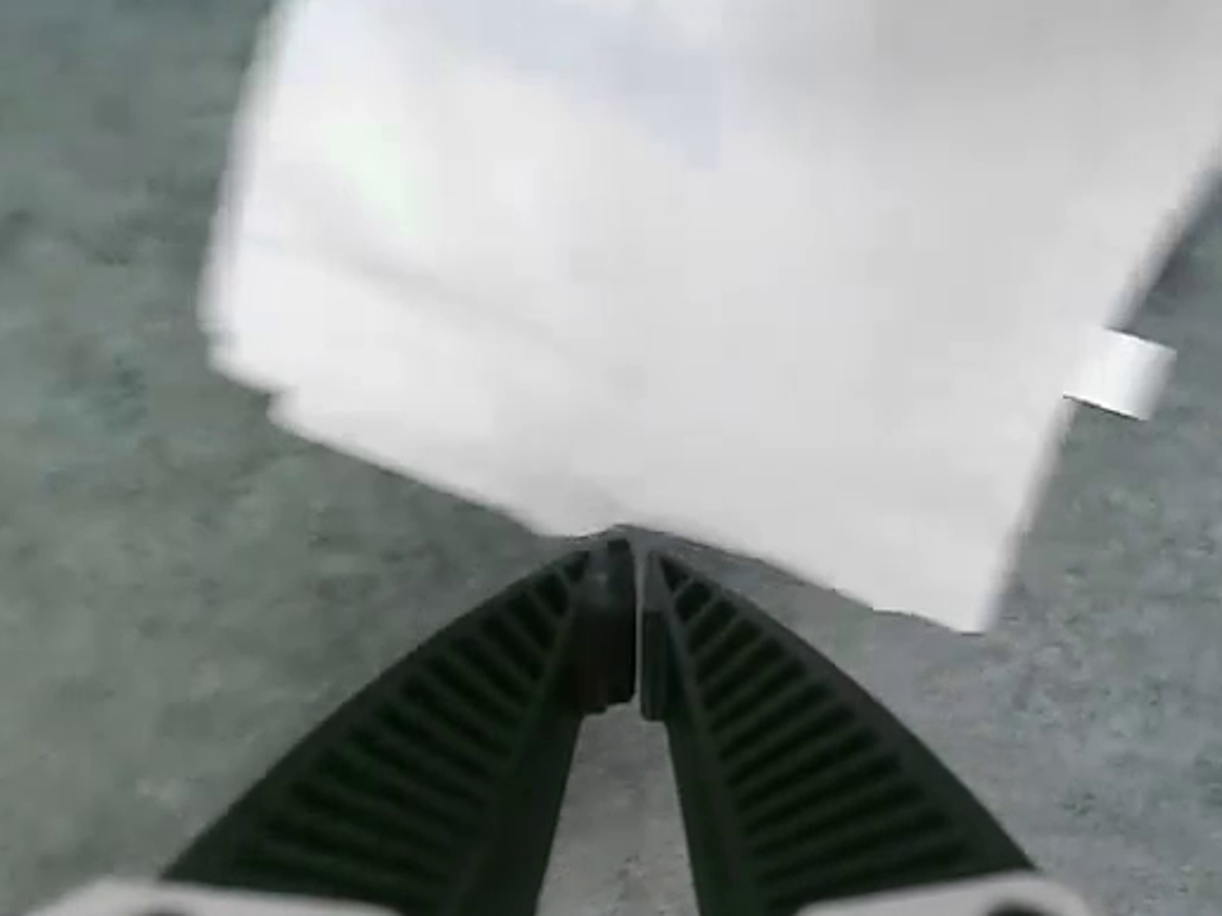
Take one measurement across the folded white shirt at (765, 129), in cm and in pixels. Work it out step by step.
Real size ≈ 17.1 cm
Opposite edges: (275, 13), (1182, 228)
Size in the image = √((1182 − 275)² + (228 − 13)²) = 932 px
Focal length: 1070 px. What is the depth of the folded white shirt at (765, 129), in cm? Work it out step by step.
Distance = focal length × real size ÷ size in the image = 1070 × 17.1 ÷ 932 = 19.6 cm
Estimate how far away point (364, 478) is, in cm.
22.3
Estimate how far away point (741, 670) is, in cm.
11.0
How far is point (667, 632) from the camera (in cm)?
11.9
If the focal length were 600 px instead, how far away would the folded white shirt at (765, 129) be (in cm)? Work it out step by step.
Distance = focal length × real size ÷ size in the image = 600 × 17.1 ÷ 932 = 11.0 cm
